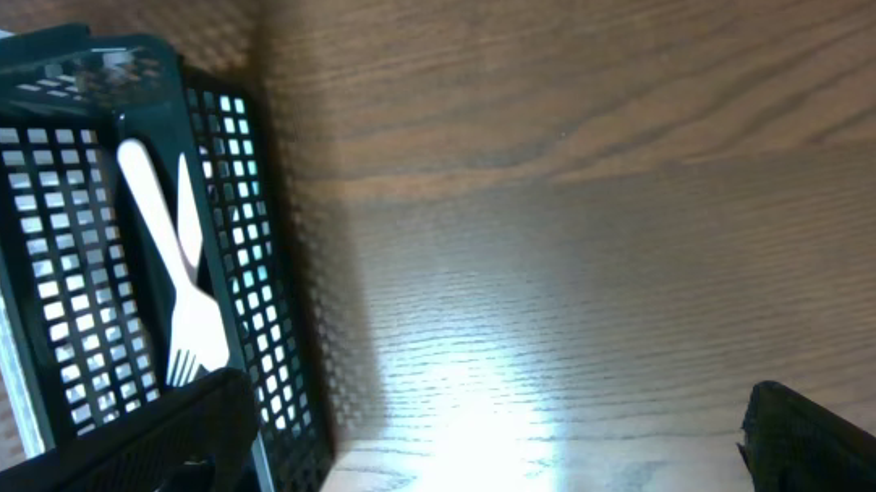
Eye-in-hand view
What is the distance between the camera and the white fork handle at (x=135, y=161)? 33.5cm
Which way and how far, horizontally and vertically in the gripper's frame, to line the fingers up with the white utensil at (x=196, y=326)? 19.3cm to the left; 12.7cm down
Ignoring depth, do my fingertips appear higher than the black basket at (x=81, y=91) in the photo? no
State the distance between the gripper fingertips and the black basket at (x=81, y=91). 32.1cm
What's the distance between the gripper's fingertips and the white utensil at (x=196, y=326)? 30.9cm
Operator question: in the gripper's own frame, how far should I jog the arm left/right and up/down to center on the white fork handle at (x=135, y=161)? 23.4cm to the left; 3.1cm down
